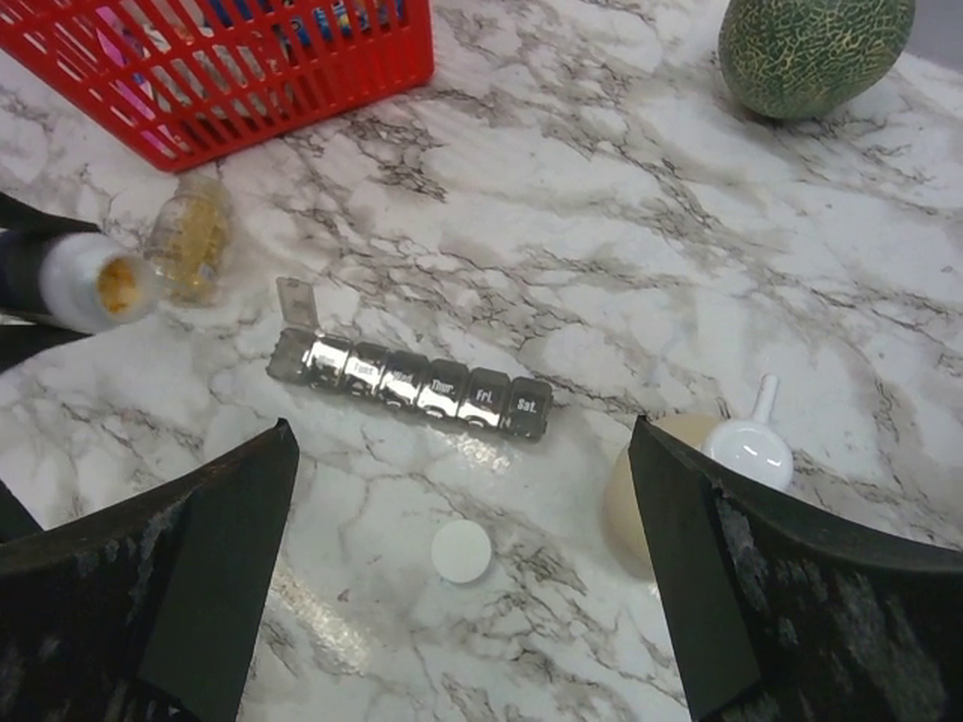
To grasp the round white cap near (462, 545), the gripper must open about 38 millimeters.
In this image, the depth of the round white cap near (462, 545) is roughly 375 millimeters.
